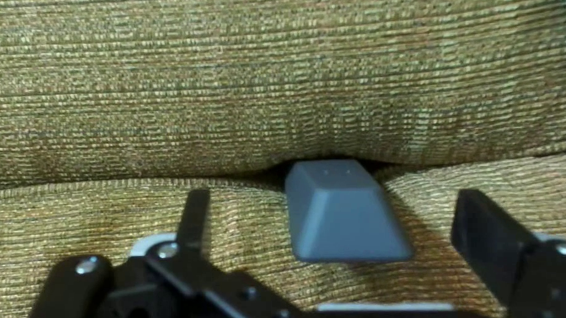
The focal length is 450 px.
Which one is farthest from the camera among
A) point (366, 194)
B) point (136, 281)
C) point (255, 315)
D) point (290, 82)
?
point (290, 82)

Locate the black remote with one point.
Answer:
(346,221)

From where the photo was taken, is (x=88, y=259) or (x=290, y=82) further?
(x=290, y=82)

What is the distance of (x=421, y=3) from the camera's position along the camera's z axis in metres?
0.210

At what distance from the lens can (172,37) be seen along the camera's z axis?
206 mm

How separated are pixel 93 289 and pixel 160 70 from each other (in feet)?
0.448

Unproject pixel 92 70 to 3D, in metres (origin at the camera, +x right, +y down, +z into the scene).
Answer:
(-0.092, -0.043, 0.210)

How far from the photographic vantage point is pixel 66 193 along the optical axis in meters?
0.229

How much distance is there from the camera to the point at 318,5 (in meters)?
0.206

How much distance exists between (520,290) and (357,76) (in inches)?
5.40

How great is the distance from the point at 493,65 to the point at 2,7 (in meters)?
0.231

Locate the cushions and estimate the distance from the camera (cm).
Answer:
(192,67), 21.1 cm

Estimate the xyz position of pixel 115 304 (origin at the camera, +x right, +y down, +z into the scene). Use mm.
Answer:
(-40, 35, 106)

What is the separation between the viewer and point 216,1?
0.666 feet

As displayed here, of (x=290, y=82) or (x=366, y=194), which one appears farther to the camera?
(x=290, y=82)

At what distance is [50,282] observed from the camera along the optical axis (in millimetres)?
97

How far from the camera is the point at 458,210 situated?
6.39 inches

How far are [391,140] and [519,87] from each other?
6.3cm

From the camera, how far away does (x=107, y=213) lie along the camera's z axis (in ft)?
0.729
